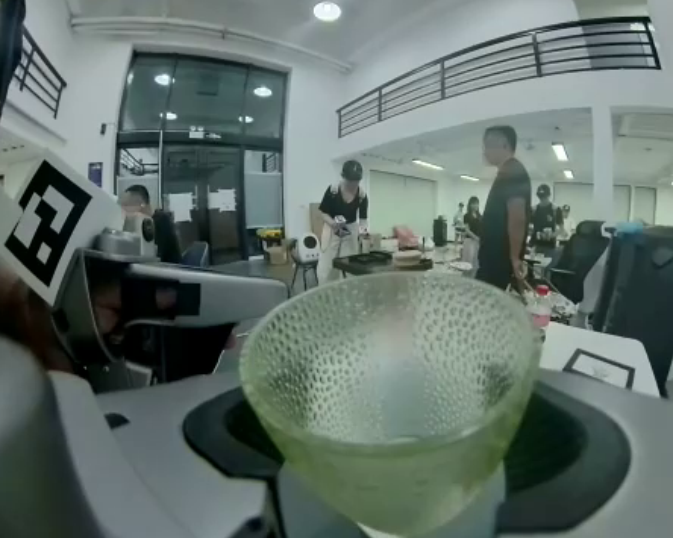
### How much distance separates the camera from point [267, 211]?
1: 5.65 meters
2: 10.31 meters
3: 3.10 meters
1

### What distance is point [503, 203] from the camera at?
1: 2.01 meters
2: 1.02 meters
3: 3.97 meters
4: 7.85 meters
2

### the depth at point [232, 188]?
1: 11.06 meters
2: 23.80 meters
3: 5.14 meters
3

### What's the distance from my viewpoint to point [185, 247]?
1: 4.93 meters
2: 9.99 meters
1

